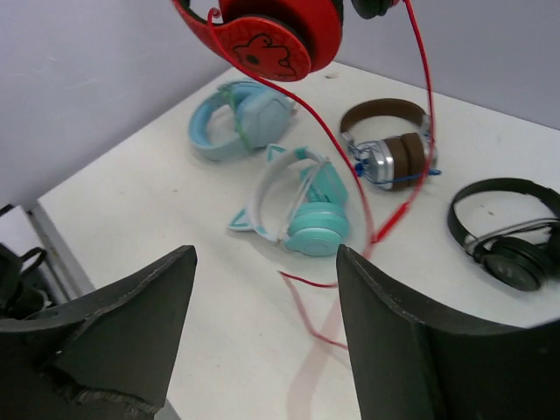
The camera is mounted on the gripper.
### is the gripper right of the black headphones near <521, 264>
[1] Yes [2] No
[2] No

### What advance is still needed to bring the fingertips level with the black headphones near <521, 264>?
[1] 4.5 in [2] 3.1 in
[1] 4.5 in

